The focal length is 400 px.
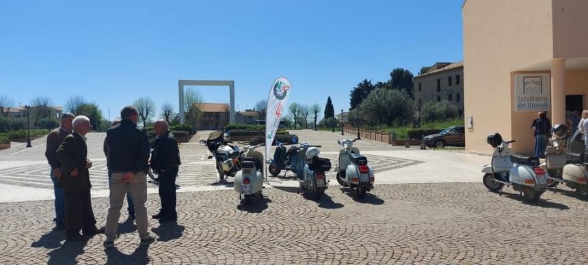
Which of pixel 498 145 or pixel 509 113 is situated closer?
pixel 498 145

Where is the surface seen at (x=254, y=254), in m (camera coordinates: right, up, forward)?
(-0.44, -1.37, 4.45)

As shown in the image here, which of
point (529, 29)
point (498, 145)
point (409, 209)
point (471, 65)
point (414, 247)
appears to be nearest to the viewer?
point (414, 247)

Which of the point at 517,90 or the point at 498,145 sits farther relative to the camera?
the point at 517,90

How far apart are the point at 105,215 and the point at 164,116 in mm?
61824

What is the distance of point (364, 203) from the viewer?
7234 mm

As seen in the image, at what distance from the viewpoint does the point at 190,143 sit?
30.2 metres

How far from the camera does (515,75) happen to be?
14828mm

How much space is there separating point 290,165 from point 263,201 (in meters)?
3.01

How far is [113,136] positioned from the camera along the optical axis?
4707mm

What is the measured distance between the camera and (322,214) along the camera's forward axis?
6.35 m

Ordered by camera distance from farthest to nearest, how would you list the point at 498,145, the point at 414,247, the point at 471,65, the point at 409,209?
the point at 471,65
the point at 498,145
the point at 409,209
the point at 414,247

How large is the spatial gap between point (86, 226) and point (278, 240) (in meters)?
2.61

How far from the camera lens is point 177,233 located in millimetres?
5328

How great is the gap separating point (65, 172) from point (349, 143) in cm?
563

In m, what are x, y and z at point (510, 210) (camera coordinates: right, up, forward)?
(3.53, -1.27, 6.46)

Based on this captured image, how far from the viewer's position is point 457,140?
2416cm

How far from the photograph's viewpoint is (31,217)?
639 cm

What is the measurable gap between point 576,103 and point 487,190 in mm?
11412

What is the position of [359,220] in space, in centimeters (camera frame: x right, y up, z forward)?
(98, -131, 593)

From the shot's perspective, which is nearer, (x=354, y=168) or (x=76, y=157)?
(x=76, y=157)

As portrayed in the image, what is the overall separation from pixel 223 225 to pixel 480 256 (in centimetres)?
335

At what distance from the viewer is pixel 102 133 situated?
57531 mm
